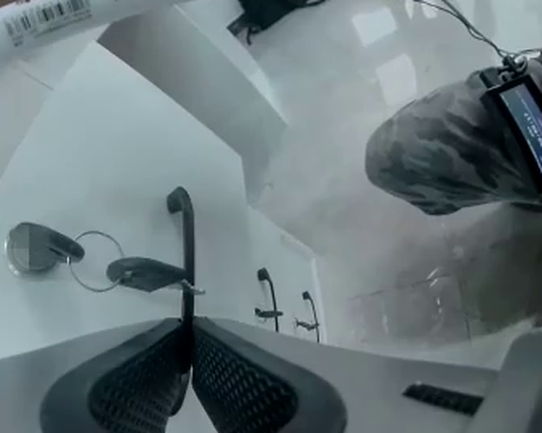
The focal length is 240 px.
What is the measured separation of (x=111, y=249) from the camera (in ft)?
0.472

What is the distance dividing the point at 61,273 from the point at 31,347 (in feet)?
0.157

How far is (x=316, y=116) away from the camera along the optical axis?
2.801 feet

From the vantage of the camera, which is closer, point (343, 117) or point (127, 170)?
point (127, 170)

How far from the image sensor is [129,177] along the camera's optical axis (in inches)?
6.92

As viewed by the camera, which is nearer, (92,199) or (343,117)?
(92,199)

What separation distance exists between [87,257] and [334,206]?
66.0 centimetres

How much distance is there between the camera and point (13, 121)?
0.097 metres

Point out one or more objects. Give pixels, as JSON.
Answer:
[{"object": "ring", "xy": [82, 283]}]

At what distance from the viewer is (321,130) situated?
824 millimetres

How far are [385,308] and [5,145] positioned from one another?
70.5 centimetres

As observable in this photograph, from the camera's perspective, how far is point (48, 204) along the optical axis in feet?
0.365

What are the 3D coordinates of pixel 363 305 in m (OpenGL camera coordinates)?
(0.229, -0.212, -0.596)

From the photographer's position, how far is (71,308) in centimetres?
10.8

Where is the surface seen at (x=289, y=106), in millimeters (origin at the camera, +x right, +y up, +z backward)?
(90, 435, -943)

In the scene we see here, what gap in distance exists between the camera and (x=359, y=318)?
58.8 cm

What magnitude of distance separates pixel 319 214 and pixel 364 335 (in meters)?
0.338

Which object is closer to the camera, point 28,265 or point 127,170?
point 28,265
